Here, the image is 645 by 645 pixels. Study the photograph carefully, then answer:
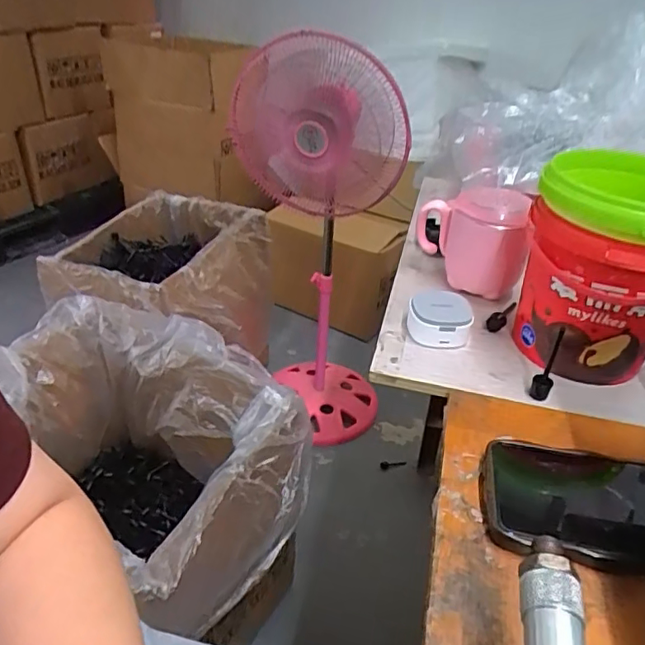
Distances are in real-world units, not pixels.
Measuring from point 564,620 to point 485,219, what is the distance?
0.35m

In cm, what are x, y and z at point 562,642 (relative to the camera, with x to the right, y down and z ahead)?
(8.8, 11.7, 20.3)

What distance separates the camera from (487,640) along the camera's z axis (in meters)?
0.27

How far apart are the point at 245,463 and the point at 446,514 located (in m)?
0.40

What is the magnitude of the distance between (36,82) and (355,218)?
1340 mm

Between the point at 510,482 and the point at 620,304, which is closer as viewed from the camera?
the point at 620,304

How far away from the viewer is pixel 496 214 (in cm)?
48.7

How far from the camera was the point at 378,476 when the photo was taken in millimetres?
1261

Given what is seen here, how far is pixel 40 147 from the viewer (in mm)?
2136

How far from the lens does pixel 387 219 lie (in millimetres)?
1666

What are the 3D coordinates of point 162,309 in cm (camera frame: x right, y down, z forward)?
(-30.5, -2.4, 105.8)

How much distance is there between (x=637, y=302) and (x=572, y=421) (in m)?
0.10

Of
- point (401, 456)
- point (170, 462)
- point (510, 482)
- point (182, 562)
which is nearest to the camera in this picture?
point (510, 482)

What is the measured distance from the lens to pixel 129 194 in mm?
2015

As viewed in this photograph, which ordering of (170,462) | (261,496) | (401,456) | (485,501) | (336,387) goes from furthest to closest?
(336,387)
(401,456)
(170,462)
(261,496)
(485,501)

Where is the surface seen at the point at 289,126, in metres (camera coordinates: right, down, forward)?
(-0.063, -0.368, 1.040)

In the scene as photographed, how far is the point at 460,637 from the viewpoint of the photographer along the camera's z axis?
274 mm

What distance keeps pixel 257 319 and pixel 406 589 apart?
66.3cm

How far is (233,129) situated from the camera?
106.9cm

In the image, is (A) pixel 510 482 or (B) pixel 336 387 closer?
(A) pixel 510 482

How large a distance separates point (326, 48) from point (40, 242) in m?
1.65

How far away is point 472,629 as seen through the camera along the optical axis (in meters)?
0.28

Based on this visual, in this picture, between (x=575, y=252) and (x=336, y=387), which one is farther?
(x=336, y=387)
